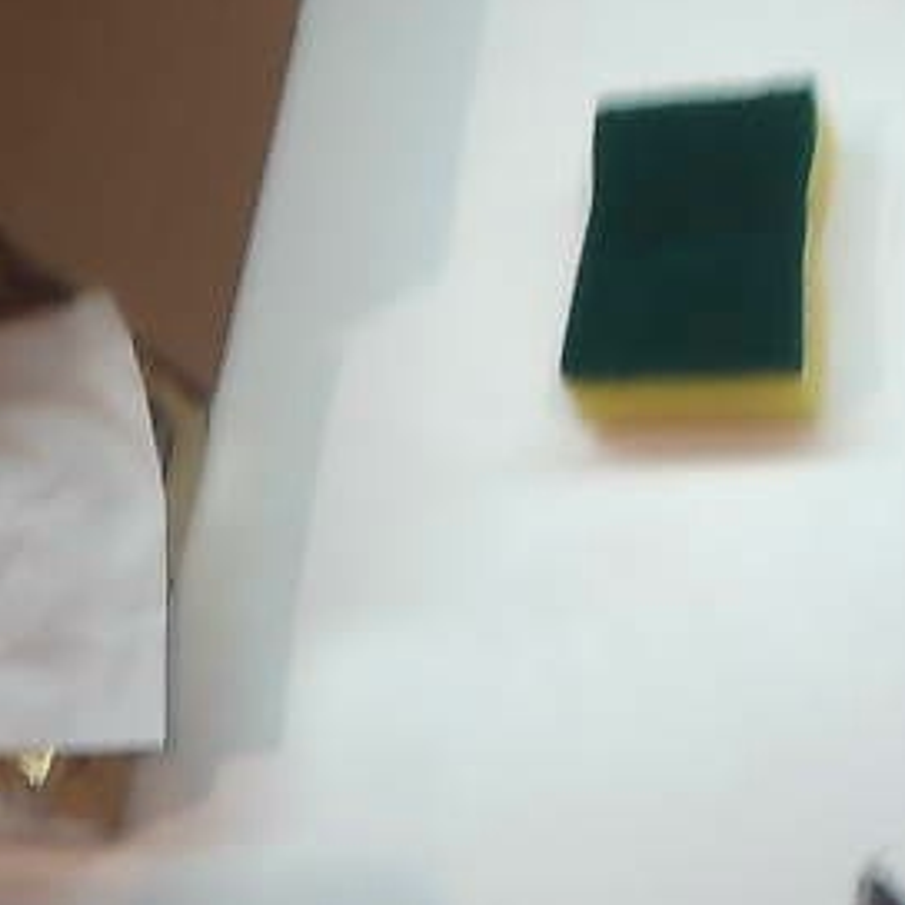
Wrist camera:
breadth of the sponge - 2.7 inches
